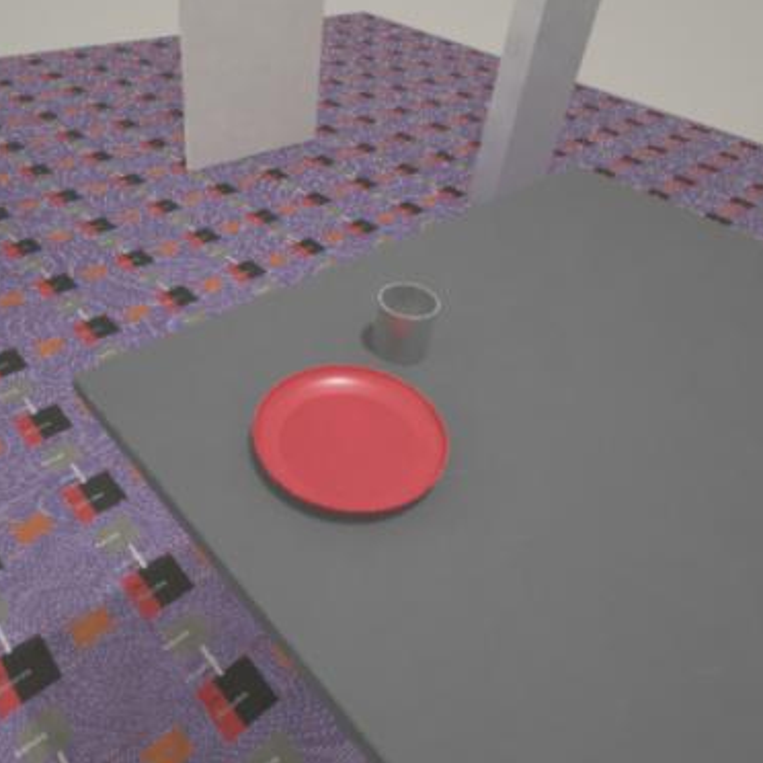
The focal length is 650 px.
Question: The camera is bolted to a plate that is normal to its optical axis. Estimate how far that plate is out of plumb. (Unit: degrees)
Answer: 42

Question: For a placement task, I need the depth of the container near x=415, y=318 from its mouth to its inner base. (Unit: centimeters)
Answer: 7

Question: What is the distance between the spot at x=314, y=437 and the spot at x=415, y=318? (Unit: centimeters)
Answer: 18

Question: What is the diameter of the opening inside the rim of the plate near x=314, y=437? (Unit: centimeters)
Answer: 20

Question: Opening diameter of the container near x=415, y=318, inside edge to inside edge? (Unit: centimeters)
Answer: 7

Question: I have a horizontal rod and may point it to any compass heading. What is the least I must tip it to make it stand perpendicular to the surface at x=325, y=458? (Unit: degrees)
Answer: 90

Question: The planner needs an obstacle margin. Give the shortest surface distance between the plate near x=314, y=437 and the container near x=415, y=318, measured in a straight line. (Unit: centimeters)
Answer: 4

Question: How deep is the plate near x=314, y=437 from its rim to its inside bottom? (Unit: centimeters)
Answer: 2

